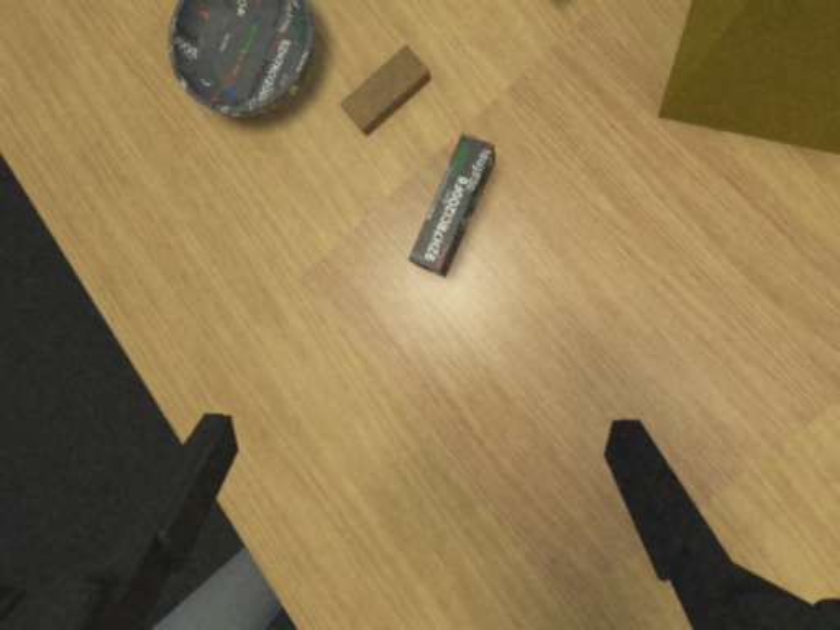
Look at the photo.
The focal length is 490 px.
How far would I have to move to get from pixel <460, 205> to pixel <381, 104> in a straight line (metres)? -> 0.10
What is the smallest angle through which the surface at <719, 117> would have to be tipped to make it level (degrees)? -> 90
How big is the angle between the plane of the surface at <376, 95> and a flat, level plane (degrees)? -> 0
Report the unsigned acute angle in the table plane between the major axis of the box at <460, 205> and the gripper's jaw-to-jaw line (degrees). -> 67
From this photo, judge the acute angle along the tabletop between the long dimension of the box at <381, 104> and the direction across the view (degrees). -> 39
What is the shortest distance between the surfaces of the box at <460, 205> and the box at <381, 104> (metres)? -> 0.06
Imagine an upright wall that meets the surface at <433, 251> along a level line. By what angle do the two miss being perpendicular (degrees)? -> 0
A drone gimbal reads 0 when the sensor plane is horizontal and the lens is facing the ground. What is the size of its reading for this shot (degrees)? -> 9
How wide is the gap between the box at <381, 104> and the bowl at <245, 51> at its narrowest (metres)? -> 0.03
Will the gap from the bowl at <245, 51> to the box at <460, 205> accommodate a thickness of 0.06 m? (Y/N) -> Y
